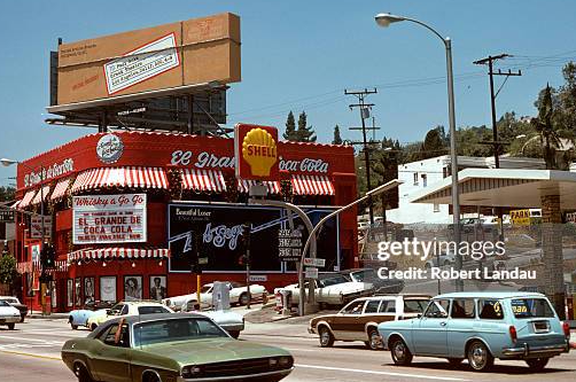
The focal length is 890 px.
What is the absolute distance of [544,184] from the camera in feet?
96.5

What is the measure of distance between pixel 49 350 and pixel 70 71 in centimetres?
4374

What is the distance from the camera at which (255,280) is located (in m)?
60.2

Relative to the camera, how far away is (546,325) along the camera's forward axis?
58.3 feet

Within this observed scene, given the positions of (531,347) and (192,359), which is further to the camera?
(531,347)

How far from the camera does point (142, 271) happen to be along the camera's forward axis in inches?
2251

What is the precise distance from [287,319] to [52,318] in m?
22.0

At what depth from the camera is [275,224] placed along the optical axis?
61582 millimetres

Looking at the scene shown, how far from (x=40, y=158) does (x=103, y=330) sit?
179 feet

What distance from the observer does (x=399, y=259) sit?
3410 centimetres

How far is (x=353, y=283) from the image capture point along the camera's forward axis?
130 feet

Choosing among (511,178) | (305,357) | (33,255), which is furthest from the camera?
(33,255)

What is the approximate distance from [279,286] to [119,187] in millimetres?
13076

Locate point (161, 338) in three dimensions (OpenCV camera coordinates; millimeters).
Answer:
(-1908, 2228, 13455)

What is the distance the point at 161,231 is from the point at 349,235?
14.7m

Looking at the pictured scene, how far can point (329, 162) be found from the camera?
65.4 metres

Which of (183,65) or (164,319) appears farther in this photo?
(183,65)

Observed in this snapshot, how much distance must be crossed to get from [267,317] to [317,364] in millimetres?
23090

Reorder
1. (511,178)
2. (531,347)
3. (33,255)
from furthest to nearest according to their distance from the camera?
(33,255)
(511,178)
(531,347)

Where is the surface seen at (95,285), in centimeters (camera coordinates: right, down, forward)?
(-1233, 603, 5735)

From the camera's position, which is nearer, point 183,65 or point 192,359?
point 192,359

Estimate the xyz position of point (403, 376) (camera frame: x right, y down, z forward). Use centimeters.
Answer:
(219, 352, 1689)

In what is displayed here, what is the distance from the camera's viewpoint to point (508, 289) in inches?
1198
